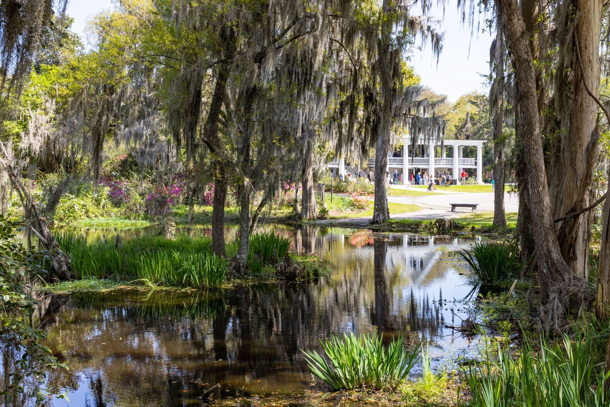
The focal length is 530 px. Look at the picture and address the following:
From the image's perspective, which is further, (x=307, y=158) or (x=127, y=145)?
(x=127, y=145)

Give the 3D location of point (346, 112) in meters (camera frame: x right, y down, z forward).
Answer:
(0.96, -2.13, 12.52)

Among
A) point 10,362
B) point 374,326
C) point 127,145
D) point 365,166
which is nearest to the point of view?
point 10,362

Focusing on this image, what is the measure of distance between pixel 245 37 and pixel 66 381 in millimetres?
7278

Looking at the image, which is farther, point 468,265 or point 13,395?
point 468,265

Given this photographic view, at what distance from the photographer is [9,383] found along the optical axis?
18.7 ft

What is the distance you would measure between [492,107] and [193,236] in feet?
30.8

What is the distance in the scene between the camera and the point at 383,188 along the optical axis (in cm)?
2298

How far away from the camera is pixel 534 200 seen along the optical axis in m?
7.42

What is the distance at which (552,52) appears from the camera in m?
8.03

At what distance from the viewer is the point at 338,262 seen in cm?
1457

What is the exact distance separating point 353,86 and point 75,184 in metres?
15.7

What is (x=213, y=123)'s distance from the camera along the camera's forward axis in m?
11.5

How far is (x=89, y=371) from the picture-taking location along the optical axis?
6383 mm

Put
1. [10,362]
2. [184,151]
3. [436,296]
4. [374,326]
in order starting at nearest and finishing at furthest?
[10,362] → [374,326] → [436,296] → [184,151]

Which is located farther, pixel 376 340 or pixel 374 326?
pixel 374 326

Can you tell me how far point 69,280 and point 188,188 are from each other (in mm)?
3162

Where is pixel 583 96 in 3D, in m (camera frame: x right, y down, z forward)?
(3.97, -1.52, 7.61)

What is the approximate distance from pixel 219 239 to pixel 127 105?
10255 mm

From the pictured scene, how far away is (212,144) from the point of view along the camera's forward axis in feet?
36.9

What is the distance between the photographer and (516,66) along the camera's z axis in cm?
793

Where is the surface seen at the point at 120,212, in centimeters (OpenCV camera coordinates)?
(-885, 45, 2561)

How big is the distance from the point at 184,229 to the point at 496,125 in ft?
41.1
